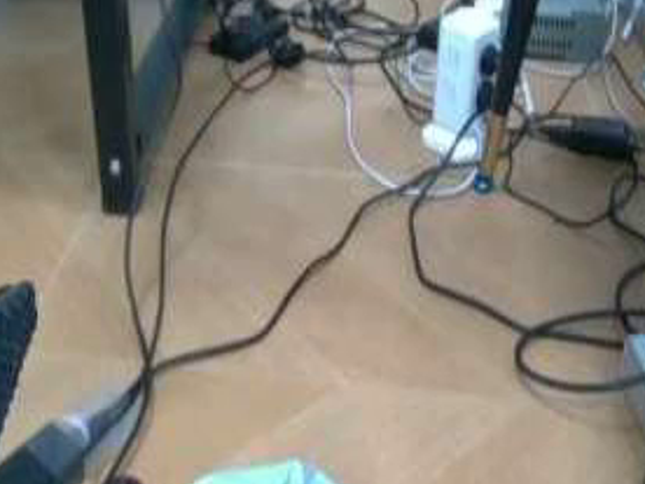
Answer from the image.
Operator: What distance separates the surface at x=482, y=134 from the surface at x=541, y=118 in centimetres? Roughly is fine. Tell me briefly.
Robot: Roughly 16 centimetres in a straight line.
Operator: The surface at x=428, y=54 or the surface at x=482, y=134: which one is farther away from the camera? Tell me briefly.
Robot: Farther: the surface at x=428, y=54
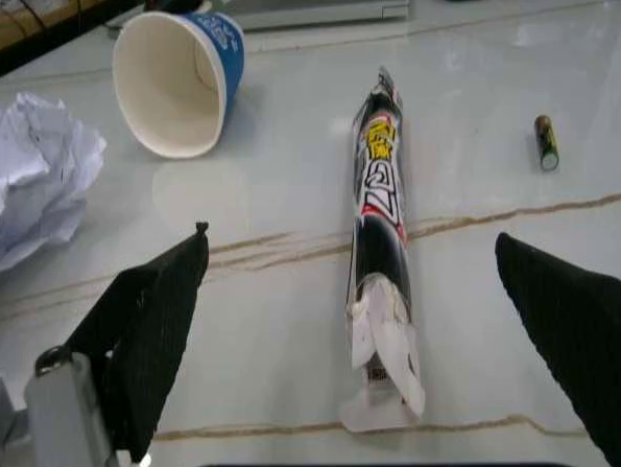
Operator: What distance separates the surface at x=412, y=188 from the surface at x=216, y=199 in centimetres? Roughly is fine. Tell me briefly.
Robot: Roughly 13 centimetres in a straight line.
Operator: The surface at x=219, y=185 or the surface at x=323, y=331: which one is farther away from the camera? Tell me briefly.
Robot: Farther: the surface at x=219, y=185
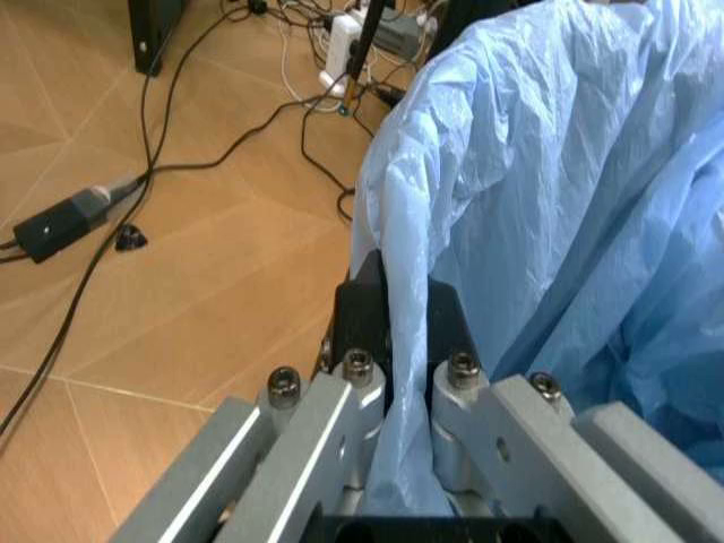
Operator: What distance separates the surface at x=215, y=359 from the surface at x=516, y=337 in centimetres? Roughly is fine. Tell me briefly.
Robot: Roughly 57 centimetres in a straight line.
Operator: The surface at x=332, y=248 or the surface at x=703, y=321: which one is farther away from the camera? Tell me briefly.
Robot: Farther: the surface at x=332, y=248
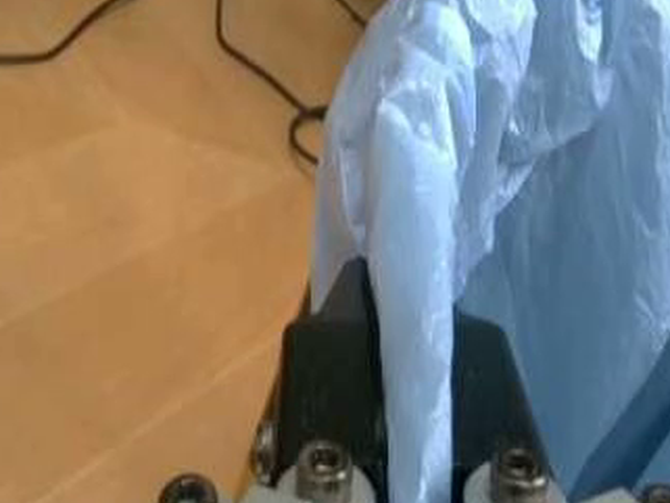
Operator: What distance separates the surface at x=251, y=374 from the surface at x=645, y=65 in centimetres? Roughly is fine. Tell me briefly.
Robot: Roughly 55 centimetres in a straight line.
Operator: The surface at x=155, y=178 or the surface at x=11, y=464: which one is farther away from the camera? Tell me briefly.
Robot: Farther: the surface at x=155, y=178
